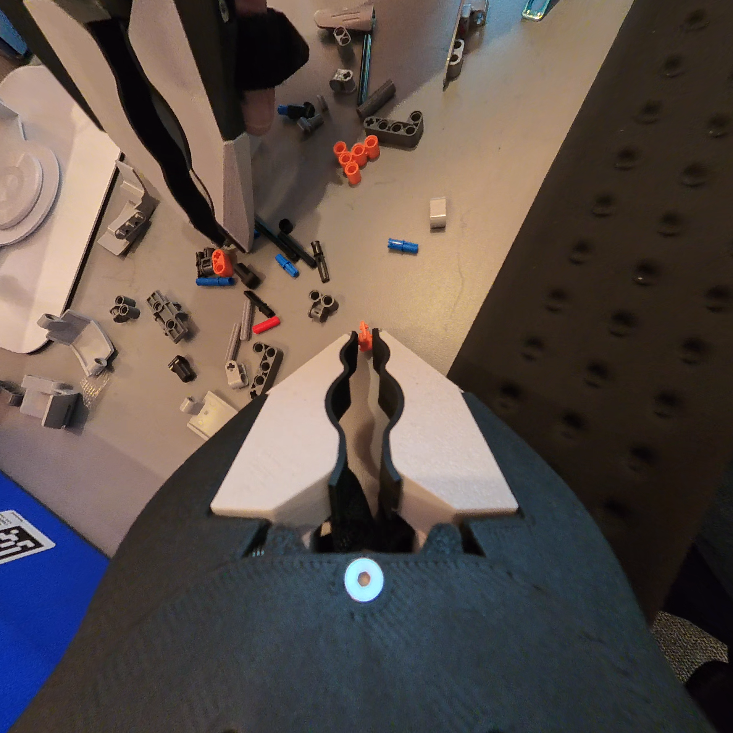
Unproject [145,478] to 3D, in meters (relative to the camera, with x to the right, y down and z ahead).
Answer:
(-0.130, 0.066, 0.181)

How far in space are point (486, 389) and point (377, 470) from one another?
0.065 m

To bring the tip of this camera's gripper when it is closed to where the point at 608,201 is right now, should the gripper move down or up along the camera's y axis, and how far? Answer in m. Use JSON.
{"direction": "up", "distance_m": 0.052}

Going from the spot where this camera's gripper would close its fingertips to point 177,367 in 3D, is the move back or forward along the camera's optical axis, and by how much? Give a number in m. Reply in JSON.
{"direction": "forward", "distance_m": 0.026}

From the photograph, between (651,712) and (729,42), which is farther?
(729,42)

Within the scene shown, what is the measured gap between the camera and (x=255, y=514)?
0.063 m

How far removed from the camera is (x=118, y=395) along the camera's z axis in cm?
19.4

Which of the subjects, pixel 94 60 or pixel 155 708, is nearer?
pixel 155 708

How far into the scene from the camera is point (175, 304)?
7.43 inches

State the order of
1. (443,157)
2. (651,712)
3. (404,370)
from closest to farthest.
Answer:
1. (651,712)
2. (404,370)
3. (443,157)

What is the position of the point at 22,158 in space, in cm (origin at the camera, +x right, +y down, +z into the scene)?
(-25.8, -15.7, 23.1)

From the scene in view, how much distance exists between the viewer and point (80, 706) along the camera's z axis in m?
0.038

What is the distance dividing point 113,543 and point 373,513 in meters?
0.158

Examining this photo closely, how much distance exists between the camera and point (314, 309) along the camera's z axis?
16.5 centimetres

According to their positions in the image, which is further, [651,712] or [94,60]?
[94,60]

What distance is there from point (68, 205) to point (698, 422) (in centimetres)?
37.9

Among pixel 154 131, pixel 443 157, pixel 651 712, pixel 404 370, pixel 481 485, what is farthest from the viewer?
pixel 443 157

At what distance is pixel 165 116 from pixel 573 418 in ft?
0.736

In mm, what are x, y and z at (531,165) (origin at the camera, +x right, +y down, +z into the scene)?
(83, -101, 154)

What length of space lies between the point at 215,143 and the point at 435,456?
0.149 m

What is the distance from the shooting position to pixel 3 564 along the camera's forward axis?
0.478 feet

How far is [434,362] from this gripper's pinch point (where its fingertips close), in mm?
36

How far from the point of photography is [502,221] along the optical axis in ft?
0.505

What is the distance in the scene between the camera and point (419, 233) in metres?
0.163

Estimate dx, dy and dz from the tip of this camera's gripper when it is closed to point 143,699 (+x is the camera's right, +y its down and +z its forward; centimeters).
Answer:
(-2.8, 5.7, -11.3)

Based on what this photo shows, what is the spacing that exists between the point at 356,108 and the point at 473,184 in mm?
88

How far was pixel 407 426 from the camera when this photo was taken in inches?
3.28
